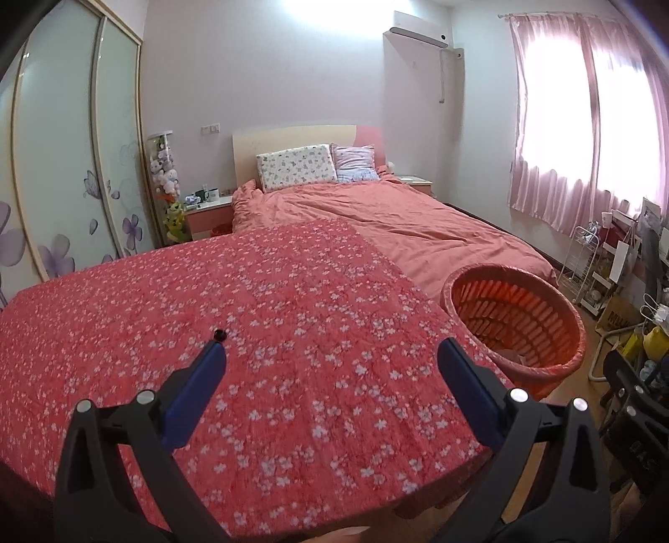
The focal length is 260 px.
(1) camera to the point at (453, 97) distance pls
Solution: 2.35 m.
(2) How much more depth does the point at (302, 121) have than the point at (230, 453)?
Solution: 1.91 m.
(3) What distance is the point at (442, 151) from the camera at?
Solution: 2.68 m.
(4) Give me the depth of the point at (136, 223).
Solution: 1.59 m.
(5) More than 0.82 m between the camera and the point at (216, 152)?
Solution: Yes.
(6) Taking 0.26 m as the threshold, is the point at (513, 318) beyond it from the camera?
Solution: Yes.
